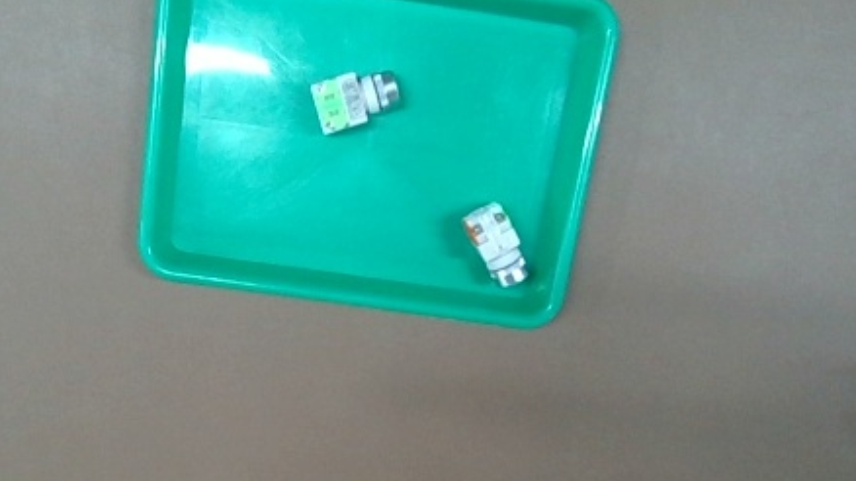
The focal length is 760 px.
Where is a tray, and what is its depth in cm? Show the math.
Position in the image: (223, 253)
Edge pixels: (150, 101), (590, 168)
Apparent size = √((590 − 150)² + (168 − 101)²) = 445 px
True size ≈ 33.8 cm
Depth = focal length × true size ÷ apparent size = 760 × 33.8 ÷ 445 = 57.7 cm
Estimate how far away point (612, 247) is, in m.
0.619
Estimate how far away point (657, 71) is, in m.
0.584
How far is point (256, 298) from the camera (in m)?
0.625
